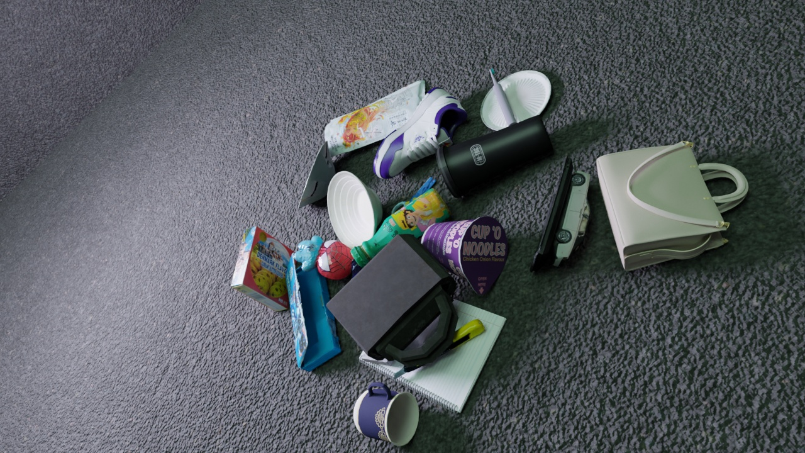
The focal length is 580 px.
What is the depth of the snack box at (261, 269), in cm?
128.2
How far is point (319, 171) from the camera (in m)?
1.349
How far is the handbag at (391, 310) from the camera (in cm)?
100.7
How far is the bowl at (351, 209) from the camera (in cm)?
124.0
